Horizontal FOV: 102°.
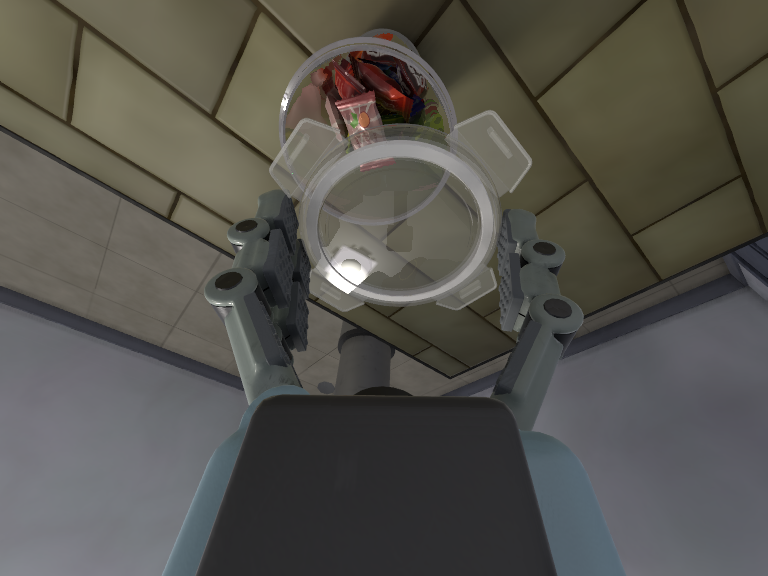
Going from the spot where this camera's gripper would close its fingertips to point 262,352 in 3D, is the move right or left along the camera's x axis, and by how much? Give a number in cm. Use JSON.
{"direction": "left", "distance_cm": 3.5}

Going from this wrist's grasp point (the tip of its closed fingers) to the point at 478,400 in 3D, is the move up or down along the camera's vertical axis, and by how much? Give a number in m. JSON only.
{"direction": "down", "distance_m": 0.038}

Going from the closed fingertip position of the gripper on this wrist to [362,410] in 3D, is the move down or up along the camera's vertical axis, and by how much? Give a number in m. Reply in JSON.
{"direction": "down", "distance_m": 0.039}

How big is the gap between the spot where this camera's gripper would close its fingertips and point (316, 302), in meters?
0.324

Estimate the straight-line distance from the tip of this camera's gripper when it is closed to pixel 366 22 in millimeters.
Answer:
191

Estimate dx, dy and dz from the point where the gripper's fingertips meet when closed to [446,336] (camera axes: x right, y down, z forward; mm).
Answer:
(92, 102, 345)

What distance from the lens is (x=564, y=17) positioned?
220 mm

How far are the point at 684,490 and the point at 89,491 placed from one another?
251.3 cm

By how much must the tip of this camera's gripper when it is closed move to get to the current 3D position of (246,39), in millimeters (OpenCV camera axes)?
(-113, -166, 94)

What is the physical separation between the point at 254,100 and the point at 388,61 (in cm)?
14.5

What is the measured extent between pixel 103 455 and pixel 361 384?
1694mm

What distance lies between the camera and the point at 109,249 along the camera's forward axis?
1397 mm

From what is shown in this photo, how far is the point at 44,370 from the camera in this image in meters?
1.559

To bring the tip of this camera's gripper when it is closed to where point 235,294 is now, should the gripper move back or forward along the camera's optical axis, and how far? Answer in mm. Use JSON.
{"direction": "back", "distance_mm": 57}

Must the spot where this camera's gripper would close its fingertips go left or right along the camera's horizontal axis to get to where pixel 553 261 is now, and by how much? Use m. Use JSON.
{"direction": "right", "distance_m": 0.053}

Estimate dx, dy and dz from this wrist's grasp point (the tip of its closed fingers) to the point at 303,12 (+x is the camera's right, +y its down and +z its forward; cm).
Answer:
(-6.5, -17.6, 8.1)

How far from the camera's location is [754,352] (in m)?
1.165

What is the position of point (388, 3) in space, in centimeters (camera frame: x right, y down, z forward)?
(0.3, -20.2, 21.9)

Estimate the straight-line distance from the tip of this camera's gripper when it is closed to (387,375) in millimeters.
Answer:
686

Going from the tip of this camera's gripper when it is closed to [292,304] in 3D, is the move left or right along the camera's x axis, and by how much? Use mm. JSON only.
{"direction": "left", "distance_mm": 42}
